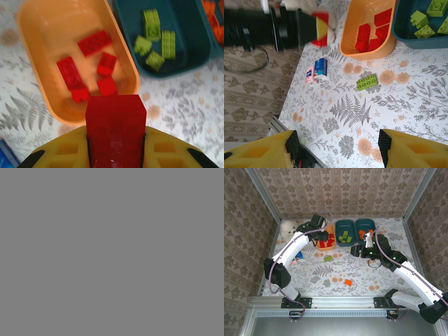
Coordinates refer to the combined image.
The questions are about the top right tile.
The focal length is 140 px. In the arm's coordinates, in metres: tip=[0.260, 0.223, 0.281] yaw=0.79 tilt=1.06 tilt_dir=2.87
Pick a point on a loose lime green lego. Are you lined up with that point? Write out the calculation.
Loose lime green lego: at (367, 81)
Spot straight below the gripper: (424, 140)
Gap right in the image ≈ -0.104 m
Gap up in the image ≈ 0.160 m
Image right, in the arm's axes = (cos(yaw), sin(yaw)) = (cos(0.79), sin(0.79)) = (0.704, 0.710)
Image up, in the arm's axes = (-sin(yaw), cos(yaw)) = (-0.710, 0.704)
Move = gap right × image right + gap up × image up = -0.104 × (0.704, 0.710) + 0.160 × (-0.710, 0.704) = (-0.187, 0.039) m
Target = tip + move = (0.260, 0.223) + (-0.187, 0.039) = (0.073, 0.262) m
Distance to move = √((-0.187)² + 0.039²) = 0.191 m
Lined up (within 0.02 m)? 0.191 ≥ 0.02, so no
